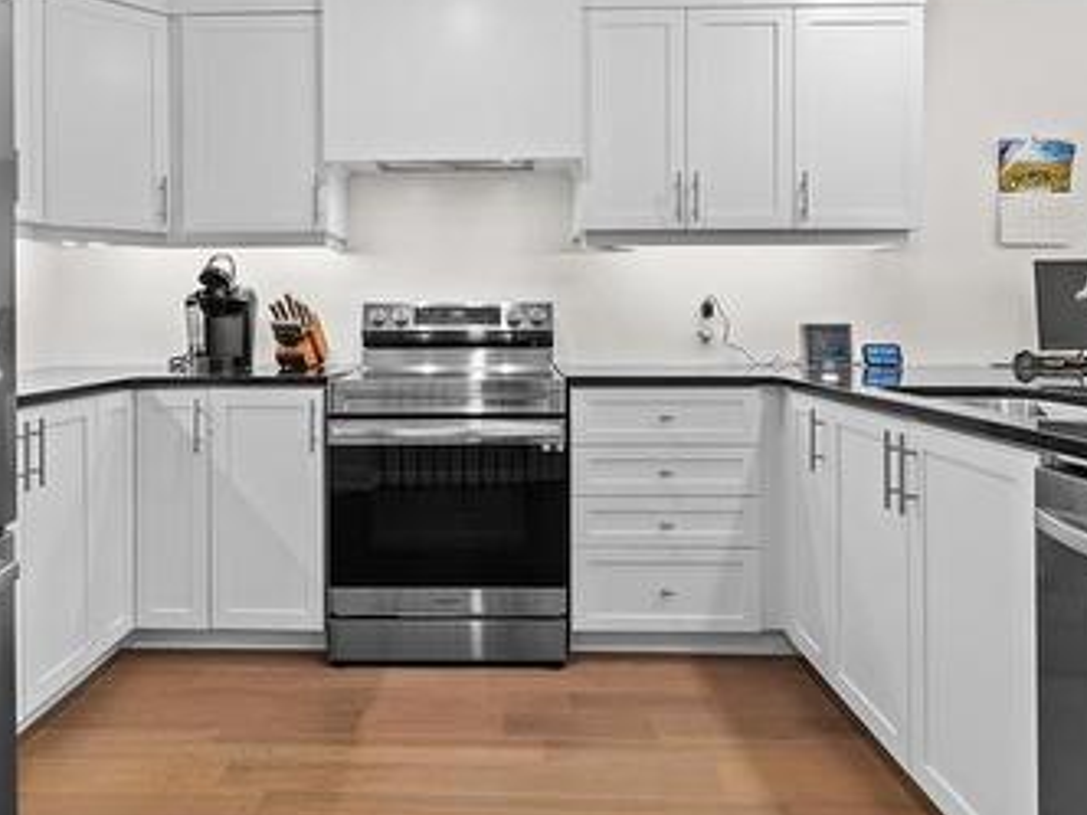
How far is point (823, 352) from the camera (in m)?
3.656
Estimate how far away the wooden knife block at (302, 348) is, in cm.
343.9
